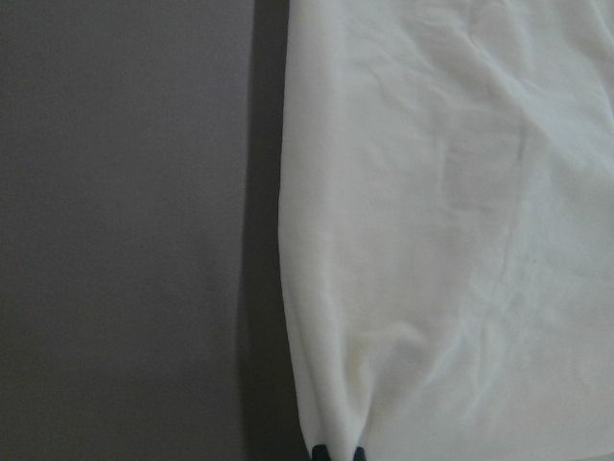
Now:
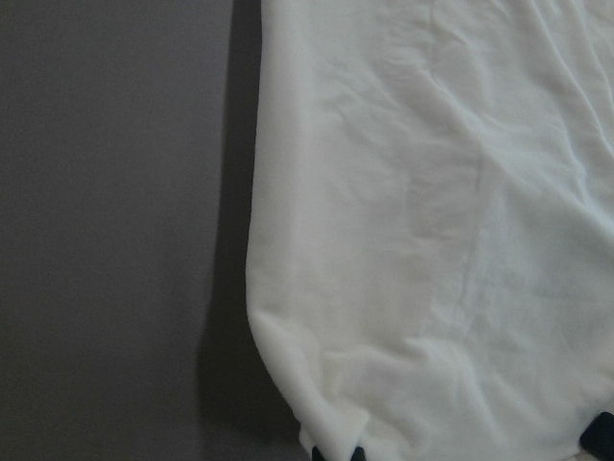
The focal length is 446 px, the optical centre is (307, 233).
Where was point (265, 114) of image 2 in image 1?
[294, 75]
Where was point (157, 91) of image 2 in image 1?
[180, 49]
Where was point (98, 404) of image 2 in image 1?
[121, 384]
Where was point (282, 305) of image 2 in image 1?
[316, 279]
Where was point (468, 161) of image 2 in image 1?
[510, 128]
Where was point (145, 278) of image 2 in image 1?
[169, 249]
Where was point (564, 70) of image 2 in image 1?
[606, 36]
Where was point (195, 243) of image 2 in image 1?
[222, 213]
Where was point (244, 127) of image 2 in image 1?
[271, 89]
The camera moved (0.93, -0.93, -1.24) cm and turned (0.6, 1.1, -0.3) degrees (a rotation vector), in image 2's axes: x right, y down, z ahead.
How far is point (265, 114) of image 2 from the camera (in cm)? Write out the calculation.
Match in image 1: (294, 75)
Lens distortion: small
Without the rotation = (294, 75) rotated by (-0.6, -1.1, 0.3) degrees = (286, 80)
Shift in y = 80 − 114 = -34 px
Pixels from centre = 80 − 233 = -153 px
Depth = (focal length × move down − pixels from centre × move ahead) ÷ shift = (446 × (-0.93) − (-153) × (-1.24)) ÷ (-34) = (-414.78 − 189.72) ÷ (-34) = -604.5 ÷ (-34) = 17.8 cm
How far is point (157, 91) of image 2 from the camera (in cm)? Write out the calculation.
Match in image 1: (180, 49)
Lens distortion: small
Without the rotation = (180, 49) rotated by (-0.6, -1.1, 0.3) degrees = (172, 53)
Shift in y = 53 − 91 = -38 px
Pixels from centre = 53 − 233 = -180 px
Depth = (focal length × move down − pixels from centre × move ahead) ÷ shift = (446 × (-0.93) − (-180) × (-1.24)) ÷ (-38) = (-414.78 − 223.2) ÷ (-38) = -637.98 ÷ (-38) = 16.8 cm
